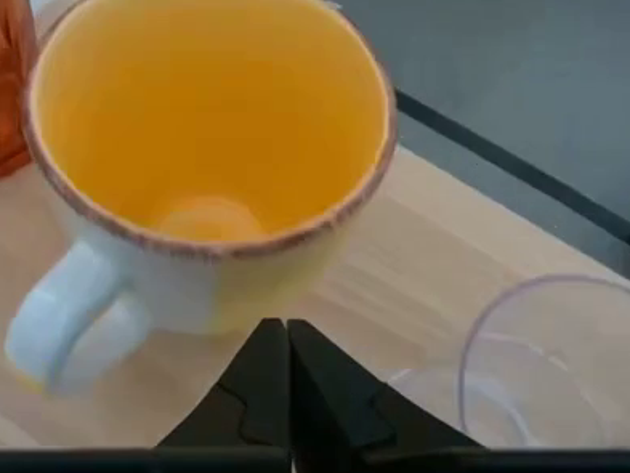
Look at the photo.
Is the surface at 181,114 nearer the camera than the handle at 68,326, or is it the reverse? Format: JSON
Answer: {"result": "handle at 68,326"}
Is the surface at 425,339 nearer the camera than the surface at 600,233, or is it the reverse? Format: JSON
Answer: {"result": "surface at 425,339"}
Is the surface at 585,113 nearer the camera than the surface at 92,52, or is it the reverse? Format: JSON
Answer: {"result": "surface at 92,52"}
Is the surface at 467,145 in excess of 0.85 m from the lens? Format: JSON
Answer: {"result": true}
Taking depth into account, what's the distance between the surface at 497,106 and the handle at 68,326? Report lengths in metres. Roughly is fine. Format: JSON
Answer: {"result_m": 1.65}
how far away is the surface at 497,106 from the camera in this shot
Report lengths in metres. Roughly is fine. Format: JSON
Answer: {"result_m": 1.61}
